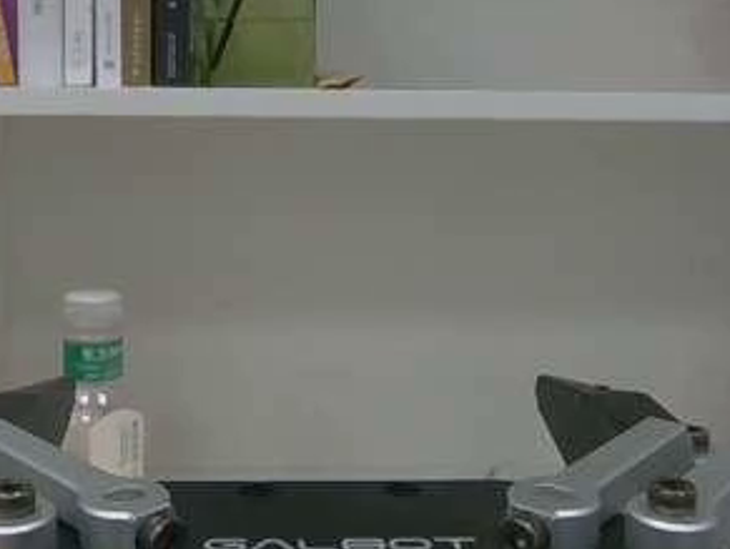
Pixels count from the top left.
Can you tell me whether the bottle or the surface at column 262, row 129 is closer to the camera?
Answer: Comparing the bottle and the surface at column 262, row 129, the smaller distance from the camera belongs to the bottle.
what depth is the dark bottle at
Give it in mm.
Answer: This photo doesn't show any dark bottle.
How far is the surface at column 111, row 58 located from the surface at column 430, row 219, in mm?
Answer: The Euclidean distance from the surface at column 111, row 58 to the surface at column 430, row 219 measures 354mm.
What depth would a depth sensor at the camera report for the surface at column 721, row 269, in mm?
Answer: The surface at column 721, row 269 sits 956mm from the camera.
